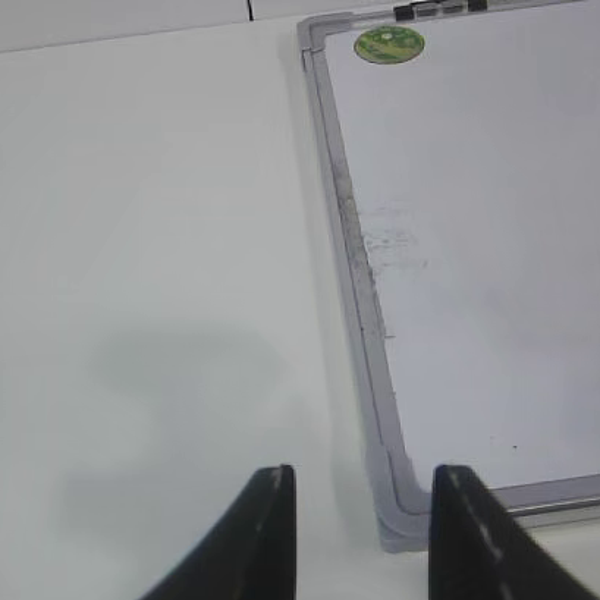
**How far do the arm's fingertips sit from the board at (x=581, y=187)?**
370 mm.

